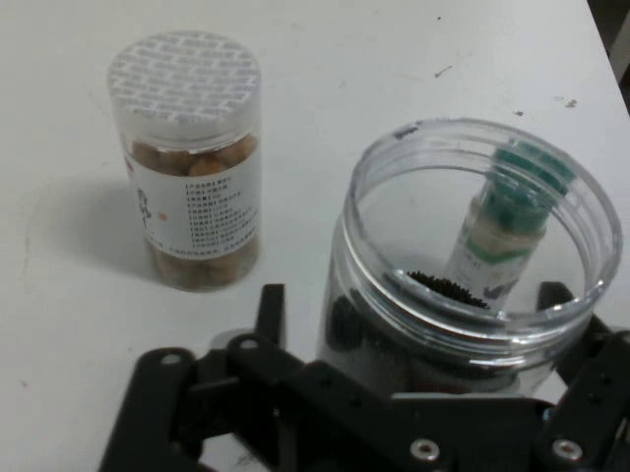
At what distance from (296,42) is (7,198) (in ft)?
0.822

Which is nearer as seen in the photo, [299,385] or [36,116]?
[299,385]

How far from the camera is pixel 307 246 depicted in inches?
13.88

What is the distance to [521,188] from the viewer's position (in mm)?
254

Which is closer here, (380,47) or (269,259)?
(269,259)

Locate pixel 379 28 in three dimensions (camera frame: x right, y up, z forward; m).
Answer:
(0.054, 0.177, 0.510)

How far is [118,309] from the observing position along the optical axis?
0.316m

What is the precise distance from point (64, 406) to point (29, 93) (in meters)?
0.242

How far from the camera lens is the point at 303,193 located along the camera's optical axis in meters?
0.379

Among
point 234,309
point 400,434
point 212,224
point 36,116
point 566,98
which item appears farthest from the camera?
point 566,98

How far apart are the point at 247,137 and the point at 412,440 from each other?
0.186 m

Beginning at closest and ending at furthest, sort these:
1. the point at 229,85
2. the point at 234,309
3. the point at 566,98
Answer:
1. the point at 229,85
2. the point at 234,309
3. the point at 566,98

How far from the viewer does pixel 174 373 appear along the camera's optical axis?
0.125 m

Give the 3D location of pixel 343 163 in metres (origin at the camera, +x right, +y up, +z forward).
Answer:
(0.018, 0.048, 0.400)

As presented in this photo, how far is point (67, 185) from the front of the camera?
369 millimetres

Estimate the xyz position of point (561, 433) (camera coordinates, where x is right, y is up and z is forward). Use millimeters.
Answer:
(41, -33, 100)

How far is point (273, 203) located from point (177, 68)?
0.427ft

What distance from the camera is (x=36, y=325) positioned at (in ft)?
1.006

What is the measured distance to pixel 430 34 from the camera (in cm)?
50.9

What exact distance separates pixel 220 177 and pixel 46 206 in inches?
5.92

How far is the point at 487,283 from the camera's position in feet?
0.975

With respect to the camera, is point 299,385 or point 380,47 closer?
point 299,385

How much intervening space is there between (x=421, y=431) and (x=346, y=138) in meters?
0.333
